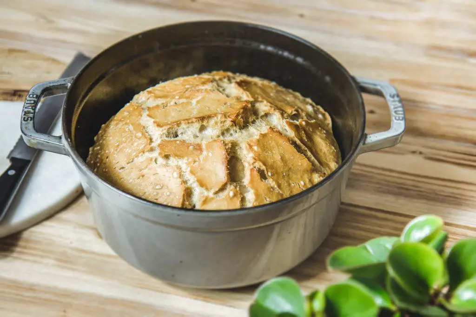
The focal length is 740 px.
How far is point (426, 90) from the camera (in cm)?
84.7
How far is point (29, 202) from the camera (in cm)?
67.7
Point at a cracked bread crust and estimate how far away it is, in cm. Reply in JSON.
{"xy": [216, 143], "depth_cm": 60.6}
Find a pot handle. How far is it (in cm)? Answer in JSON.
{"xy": [31, 112], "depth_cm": 62.0}
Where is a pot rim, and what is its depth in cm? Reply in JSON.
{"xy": [218, 212], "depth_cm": 53.4}
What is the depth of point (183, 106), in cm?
64.3
